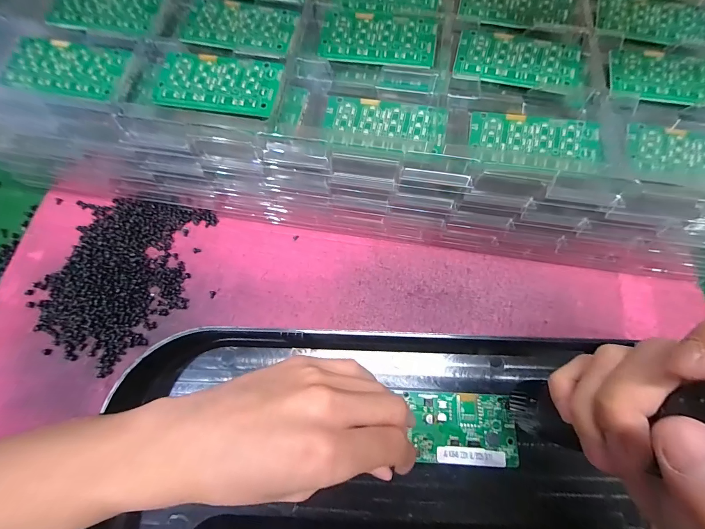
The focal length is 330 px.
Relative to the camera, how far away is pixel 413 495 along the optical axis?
234 mm

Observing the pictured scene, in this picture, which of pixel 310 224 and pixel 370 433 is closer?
pixel 370 433

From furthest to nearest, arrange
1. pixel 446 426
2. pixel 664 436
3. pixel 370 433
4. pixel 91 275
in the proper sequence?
pixel 91 275 > pixel 446 426 > pixel 370 433 > pixel 664 436

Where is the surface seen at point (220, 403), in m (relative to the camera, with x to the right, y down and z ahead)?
(-0.070, 0.074, 0.175)

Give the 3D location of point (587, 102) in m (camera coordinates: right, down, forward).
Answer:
(0.182, -0.125, 0.253)

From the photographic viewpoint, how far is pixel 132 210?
313 mm

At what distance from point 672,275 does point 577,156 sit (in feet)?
0.523

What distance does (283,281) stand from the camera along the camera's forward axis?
29.4cm

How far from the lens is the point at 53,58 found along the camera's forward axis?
0.250 meters

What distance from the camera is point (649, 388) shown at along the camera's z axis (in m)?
0.122

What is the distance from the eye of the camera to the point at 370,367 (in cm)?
36.9

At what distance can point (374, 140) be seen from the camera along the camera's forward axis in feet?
0.818

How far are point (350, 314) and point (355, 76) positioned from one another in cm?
20.3

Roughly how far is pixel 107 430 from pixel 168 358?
8.3cm

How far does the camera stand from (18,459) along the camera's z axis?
174 millimetres

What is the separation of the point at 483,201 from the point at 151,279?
0.953ft

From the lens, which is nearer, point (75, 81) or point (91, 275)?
point (75, 81)

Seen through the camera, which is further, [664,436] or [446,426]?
[446,426]

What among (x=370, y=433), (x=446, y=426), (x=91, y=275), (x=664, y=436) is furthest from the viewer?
(x=91, y=275)

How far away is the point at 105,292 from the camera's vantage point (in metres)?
0.279

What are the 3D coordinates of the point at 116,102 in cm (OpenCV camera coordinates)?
(-17.1, -11.8, 23.8)

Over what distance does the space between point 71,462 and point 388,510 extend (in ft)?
0.637

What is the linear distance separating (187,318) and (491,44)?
0.342 m
